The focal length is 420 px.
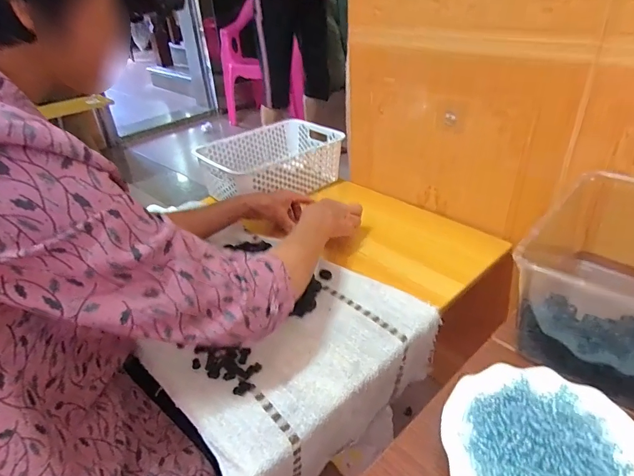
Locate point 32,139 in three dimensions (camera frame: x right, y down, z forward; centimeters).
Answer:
(-21.2, -7.3, 31.1)

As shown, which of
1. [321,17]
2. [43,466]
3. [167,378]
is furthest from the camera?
[321,17]

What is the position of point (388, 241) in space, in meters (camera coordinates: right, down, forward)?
(0.172, 0.007, 0.995)

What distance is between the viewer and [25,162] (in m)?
0.310

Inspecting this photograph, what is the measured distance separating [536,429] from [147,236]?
1.338 feet

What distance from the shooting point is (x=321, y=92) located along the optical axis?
204.9cm

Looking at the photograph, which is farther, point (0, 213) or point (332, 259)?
point (332, 259)

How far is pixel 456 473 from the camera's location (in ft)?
1.237

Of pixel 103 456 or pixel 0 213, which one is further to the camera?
pixel 103 456

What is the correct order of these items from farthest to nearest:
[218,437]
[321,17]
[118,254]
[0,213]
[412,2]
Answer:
1. [321,17]
2. [412,2]
3. [218,437]
4. [118,254]
5. [0,213]

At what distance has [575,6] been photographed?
0.560 metres

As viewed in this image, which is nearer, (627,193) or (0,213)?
(0,213)

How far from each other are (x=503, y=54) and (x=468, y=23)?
0.075 meters

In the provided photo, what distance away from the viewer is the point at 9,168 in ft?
1.004

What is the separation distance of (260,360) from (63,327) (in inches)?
9.24

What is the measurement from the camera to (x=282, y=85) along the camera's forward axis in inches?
75.57

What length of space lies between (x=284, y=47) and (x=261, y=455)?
5.840 feet

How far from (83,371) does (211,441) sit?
16.6 centimetres

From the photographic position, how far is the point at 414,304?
63.3cm

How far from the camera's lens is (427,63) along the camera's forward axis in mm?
749

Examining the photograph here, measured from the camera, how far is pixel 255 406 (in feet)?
1.631

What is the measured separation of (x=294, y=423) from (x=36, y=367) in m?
0.275

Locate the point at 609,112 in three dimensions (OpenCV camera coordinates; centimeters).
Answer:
(40.8, -17.5, 58.2)
